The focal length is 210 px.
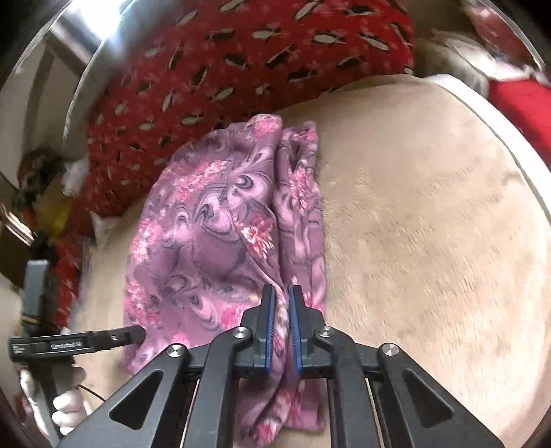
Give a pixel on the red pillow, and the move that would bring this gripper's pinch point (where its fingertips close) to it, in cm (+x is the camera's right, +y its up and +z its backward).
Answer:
[241, 59], offset (-6.2, 31.8, -11.9)

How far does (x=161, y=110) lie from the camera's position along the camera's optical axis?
316 mm

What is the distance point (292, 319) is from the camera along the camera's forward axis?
9.1 cm

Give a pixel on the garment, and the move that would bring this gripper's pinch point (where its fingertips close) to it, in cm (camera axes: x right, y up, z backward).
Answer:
[214,221], offset (-4.4, 4.6, -0.6)

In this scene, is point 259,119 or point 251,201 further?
point 259,119

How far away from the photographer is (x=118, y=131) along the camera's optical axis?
0.336m

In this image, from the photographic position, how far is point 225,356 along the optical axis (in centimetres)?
6.2

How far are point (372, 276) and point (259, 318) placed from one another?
0.068m

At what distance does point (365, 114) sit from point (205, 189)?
0.180 meters

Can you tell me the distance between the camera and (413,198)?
0.119 meters

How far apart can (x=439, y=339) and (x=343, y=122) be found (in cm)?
21.4

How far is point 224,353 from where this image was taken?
64mm

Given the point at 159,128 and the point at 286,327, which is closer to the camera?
the point at 286,327

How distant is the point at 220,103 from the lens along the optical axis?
1.042 ft

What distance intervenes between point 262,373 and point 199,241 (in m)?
0.097

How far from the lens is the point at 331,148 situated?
0.606ft

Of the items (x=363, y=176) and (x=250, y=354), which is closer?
(x=250, y=354)

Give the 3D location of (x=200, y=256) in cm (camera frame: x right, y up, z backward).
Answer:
(-5.4, -1.5, -13.6)

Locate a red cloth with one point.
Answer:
(520, 103)

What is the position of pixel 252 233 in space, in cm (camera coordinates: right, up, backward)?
(-1.6, 0.1, -12.8)
